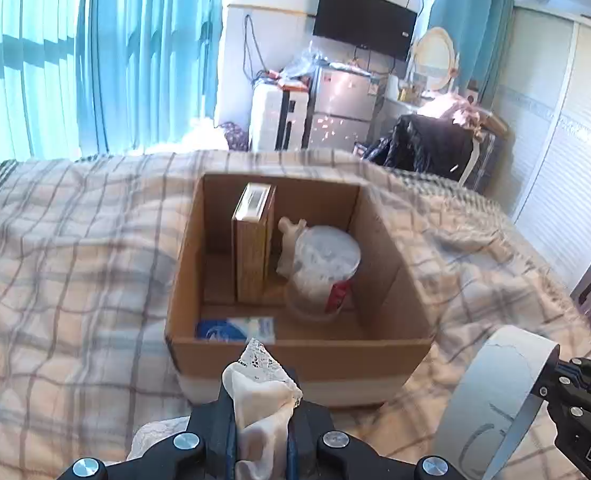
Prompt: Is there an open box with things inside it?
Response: Yes, there is.

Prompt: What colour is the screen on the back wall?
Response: The screen is black.

Prompt: Length of the straight line joining the blue-white packet at [238, 329] and the point at [252, 245]? Use a full sentence.
Response: The point at [252, 245] lies at a distance from the blue-white packet at [238, 329] of about 0.079 m.

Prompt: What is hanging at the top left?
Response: Curtains

